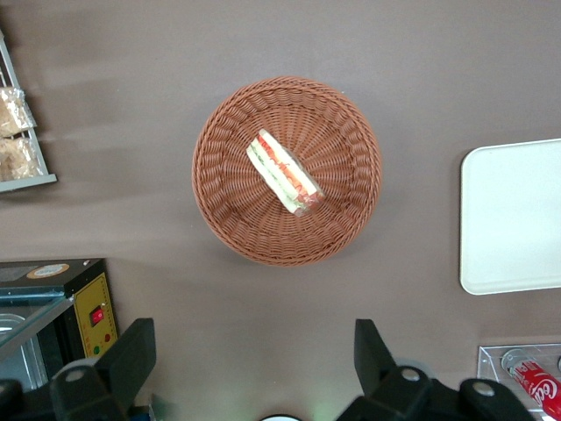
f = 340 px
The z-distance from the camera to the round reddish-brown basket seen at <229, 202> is 0.581m.
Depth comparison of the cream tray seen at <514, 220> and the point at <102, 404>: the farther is the cream tray seen at <514, 220>.
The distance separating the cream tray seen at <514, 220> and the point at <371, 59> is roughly 0.371m.
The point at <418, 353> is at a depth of 0.655m.
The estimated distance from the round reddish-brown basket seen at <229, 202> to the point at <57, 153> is 0.309m.
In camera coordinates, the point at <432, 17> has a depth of 0.519m.
